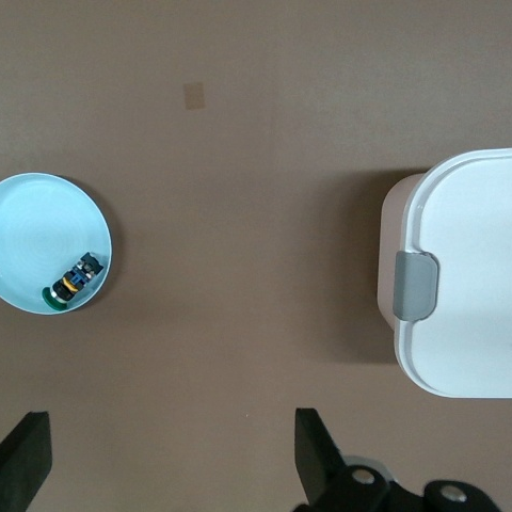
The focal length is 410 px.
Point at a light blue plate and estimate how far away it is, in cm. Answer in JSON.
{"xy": [35, 223], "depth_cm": 54.0}
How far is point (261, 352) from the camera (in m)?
0.568
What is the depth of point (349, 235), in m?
0.524
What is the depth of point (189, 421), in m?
0.598
